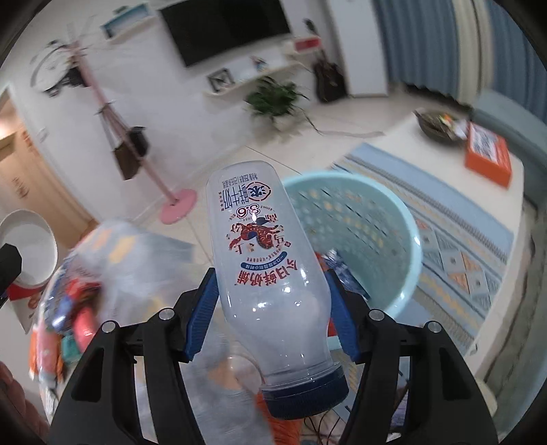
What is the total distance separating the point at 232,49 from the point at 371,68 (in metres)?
1.42

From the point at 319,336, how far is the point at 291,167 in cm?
143.0

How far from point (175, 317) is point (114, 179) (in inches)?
70.72

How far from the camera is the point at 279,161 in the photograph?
60.18 inches

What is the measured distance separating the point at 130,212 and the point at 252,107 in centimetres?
143.0

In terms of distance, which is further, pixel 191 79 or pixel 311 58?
pixel 311 58

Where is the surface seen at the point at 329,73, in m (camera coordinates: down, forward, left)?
(-1.597, 1.785, -0.591)

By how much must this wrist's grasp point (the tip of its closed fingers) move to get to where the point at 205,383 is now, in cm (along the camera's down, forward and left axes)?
(9.6, 0.1, 5.7)

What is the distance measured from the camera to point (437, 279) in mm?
367

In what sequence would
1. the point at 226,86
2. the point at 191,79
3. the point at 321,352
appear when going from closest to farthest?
1. the point at 321,352
2. the point at 191,79
3. the point at 226,86

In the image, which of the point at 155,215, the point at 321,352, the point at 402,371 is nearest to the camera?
the point at 321,352

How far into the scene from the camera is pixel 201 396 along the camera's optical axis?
11.8 centimetres

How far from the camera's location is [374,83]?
1.72 meters

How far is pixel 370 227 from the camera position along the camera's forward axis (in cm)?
32.5

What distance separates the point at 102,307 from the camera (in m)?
0.18

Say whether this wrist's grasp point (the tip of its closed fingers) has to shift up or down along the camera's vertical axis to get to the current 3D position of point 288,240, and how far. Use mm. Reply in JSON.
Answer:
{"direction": "up", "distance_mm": 28}

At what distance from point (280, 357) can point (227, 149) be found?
190.2cm

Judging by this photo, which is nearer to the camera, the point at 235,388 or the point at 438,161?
the point at 235,388

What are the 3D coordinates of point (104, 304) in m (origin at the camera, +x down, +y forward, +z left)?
(0.103, 0.185, 0.213)

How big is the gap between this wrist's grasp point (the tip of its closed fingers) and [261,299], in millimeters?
41

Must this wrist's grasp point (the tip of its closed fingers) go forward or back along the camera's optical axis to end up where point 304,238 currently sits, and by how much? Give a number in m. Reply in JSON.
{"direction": "back", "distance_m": 0.023}

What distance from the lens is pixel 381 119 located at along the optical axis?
5.086 ft

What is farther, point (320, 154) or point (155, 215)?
point (155, 215)

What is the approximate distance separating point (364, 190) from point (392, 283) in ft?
0.47

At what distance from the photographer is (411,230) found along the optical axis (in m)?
0.21

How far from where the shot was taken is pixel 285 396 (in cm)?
6.5

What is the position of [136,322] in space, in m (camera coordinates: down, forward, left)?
(0.097, 0.156, 0.133)
